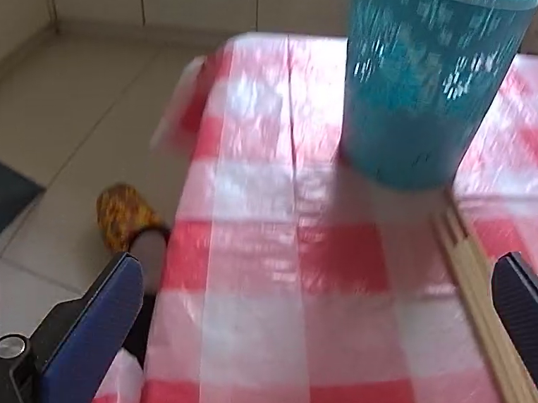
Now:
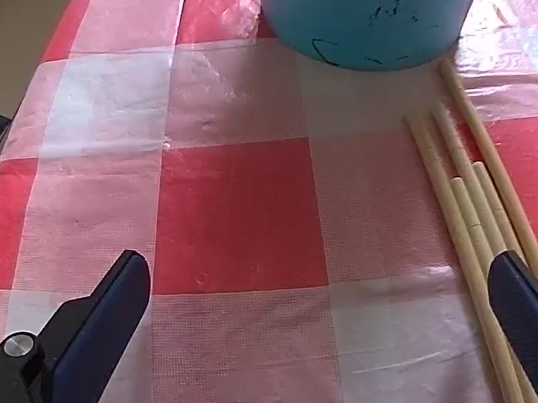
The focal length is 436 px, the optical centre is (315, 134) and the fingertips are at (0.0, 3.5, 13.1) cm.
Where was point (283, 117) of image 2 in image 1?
[362, 211]
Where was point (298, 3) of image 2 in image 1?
[372, 149]
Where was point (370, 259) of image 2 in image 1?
[412, 282]
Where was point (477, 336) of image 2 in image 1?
[468, 318]
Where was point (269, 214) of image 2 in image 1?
[359, 259]
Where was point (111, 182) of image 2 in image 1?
[265, 237]
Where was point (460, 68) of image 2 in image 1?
[456, 192]
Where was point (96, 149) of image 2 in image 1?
[252, 218]
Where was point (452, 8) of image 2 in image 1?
[454, 157]
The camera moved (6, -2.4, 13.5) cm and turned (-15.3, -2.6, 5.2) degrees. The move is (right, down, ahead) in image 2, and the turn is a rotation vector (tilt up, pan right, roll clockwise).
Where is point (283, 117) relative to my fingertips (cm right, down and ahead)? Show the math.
Match in image 1: (362, 211)
Lens distortion: small
Corrected for the turn = (362, 211) rotated by (15.3, 2.6, -5.2) degrees = (383, 88)
Parallax in x = 383 - 283 = 100 px
Pixels from centre = 383 - 315 = 68 px
Depth = (focal length * move right - pixels from centre * move ahead) / parallax = (436 * 6 - 68 * 13.5) / 100 = (2616 - 918) / 100 = 1698 / 100 = 17.0 cm
Right of the camera = (x - centre x) * depth / focal length = (283 - 315) * 17.0 / 436 = -1.2 cm
Down from the camera = (y - centre y) * depth / focal length = (117 - 134) * 17.0 / 436 = -0.7 cm
Offset = (right, down, depth) - fingertips = (-1.2, -0.7, 17.0) - (0.0, 3.5, 13.1) = (-1.2, -4.2, 3.9) cm
Between the fingers? no
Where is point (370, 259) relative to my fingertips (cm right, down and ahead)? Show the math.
Match in image 1: (412, 282)
Lens distortion: too large to triangulate
Depth ≈ 13.3 cm
Right of the camera = (x - centre x) * depth / focal length = (370 - 315) * 13.3 / 436 = 1.7 cm
Down from the camera = (y - centre y) * depth / focal length = (259 - 134) * 13.3 / 436 = 3.8 cm
Offset = (right, down, depth) - fingertips = (1.7, 3.8, 13.3) - (0.0, 3.5, 13.1) = (1.7, 0.3, 0.2) cm
Between the fingers? yes
